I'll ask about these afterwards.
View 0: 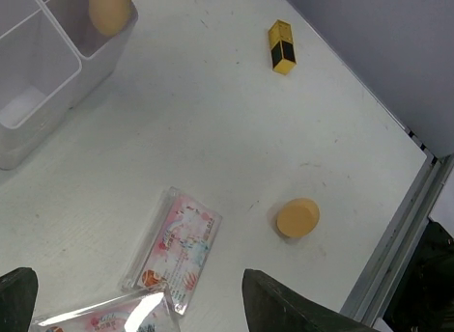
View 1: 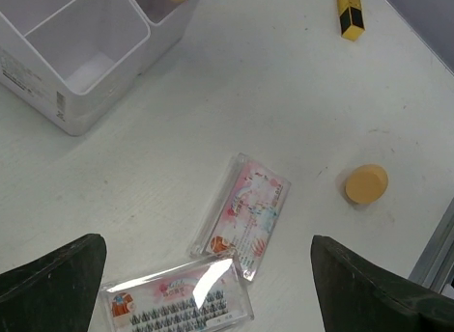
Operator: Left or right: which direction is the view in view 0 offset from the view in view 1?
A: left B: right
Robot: B
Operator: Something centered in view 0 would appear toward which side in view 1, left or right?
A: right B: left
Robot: A
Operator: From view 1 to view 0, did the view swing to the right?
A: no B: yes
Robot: B
